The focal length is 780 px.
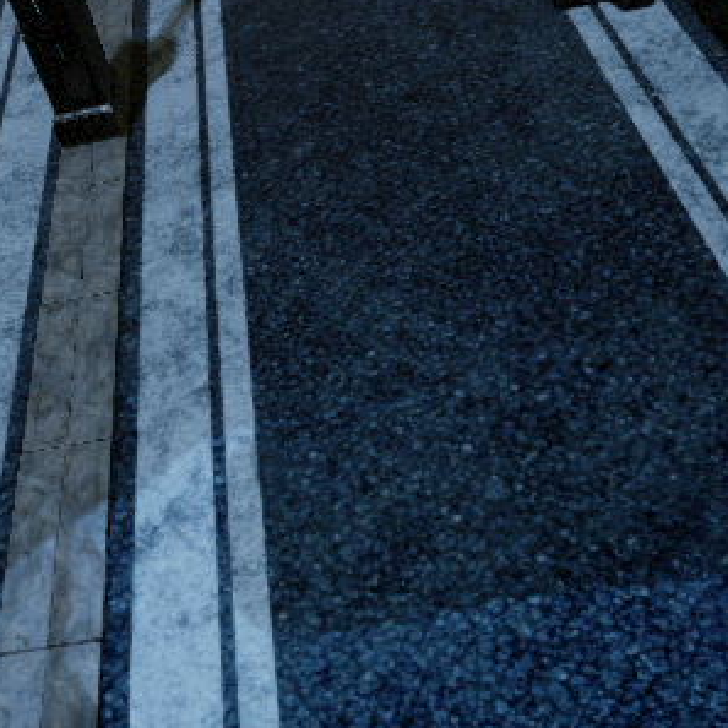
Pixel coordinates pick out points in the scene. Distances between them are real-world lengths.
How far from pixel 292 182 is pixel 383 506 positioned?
283 centimetres

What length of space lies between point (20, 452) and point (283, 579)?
187cm

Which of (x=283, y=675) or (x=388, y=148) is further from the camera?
(x=388, y=148)

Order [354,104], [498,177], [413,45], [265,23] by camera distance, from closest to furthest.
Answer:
[498,177] → [354,104] → [413,45] → [265,23]

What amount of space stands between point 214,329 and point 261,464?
1120 millimetres

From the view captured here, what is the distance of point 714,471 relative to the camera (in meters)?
3.97

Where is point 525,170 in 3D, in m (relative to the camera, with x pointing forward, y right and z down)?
(5.68, 1.07, -1.27)

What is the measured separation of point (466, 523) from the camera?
3.88 m

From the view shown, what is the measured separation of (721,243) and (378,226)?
6.84 feet

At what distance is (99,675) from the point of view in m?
3.47

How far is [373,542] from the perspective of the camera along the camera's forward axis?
12.6 ft

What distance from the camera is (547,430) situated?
422 cm

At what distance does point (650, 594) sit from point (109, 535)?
271cm

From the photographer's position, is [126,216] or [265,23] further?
[265,23]

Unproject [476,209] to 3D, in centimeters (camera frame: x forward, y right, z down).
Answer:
(546, 72, -98)

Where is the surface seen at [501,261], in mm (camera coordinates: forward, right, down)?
(5114, 832, -606)

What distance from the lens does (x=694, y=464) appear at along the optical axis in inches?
158

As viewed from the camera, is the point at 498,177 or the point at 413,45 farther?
the point at 413,45

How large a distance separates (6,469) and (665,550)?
3.58 m

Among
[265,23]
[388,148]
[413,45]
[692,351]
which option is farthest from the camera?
[265,23]

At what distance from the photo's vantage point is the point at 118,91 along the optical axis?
6.64 metres

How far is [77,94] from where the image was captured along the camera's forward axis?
6217mm

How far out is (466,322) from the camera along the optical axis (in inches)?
189
